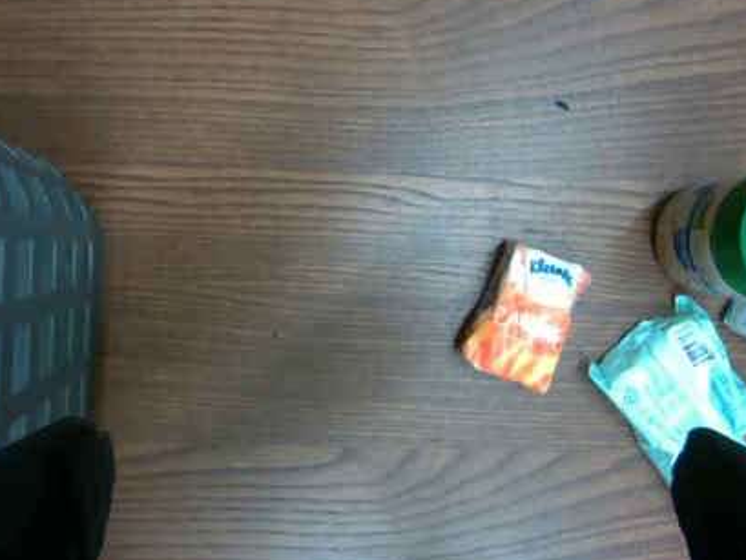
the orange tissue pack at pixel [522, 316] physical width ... 0.051 meters.
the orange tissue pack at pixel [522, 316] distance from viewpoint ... 0.326 meters.
